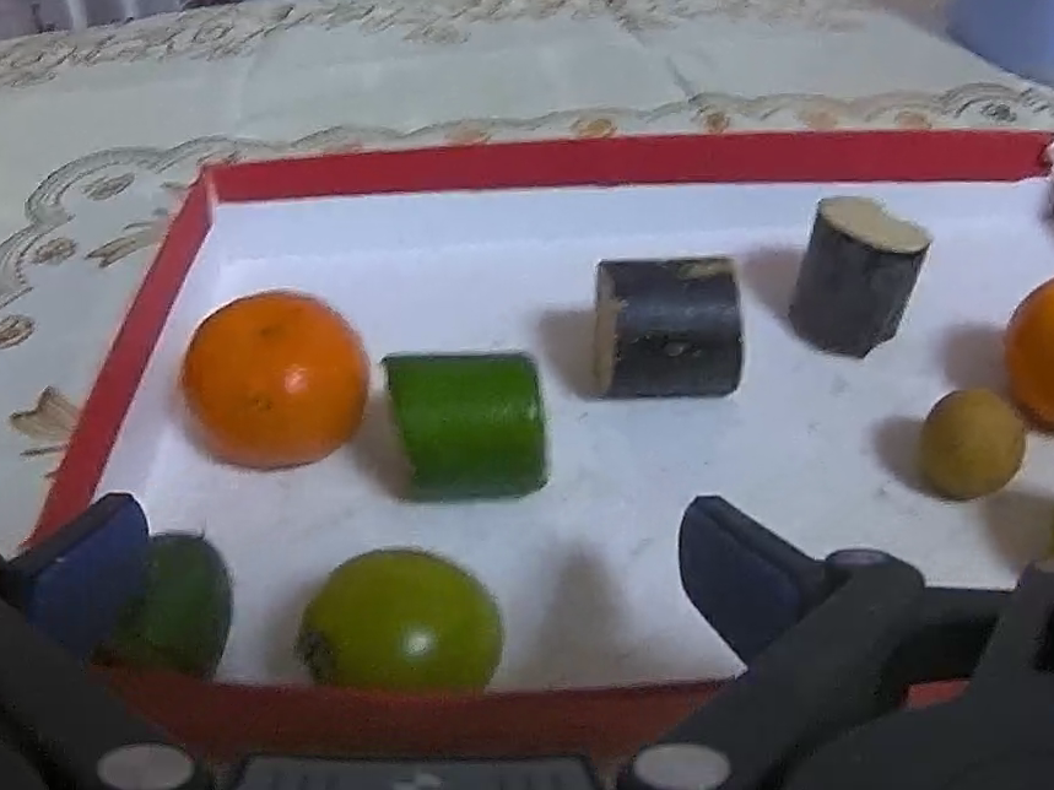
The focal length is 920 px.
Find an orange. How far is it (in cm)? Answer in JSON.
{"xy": [276, 378], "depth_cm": 20.2}
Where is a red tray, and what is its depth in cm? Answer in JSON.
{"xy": [626, 151], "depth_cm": 28.5}
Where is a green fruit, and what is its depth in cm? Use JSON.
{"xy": [405, 621], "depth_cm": 14.6}
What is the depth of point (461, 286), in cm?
27.7
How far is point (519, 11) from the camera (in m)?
0.52
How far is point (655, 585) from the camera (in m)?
0.18
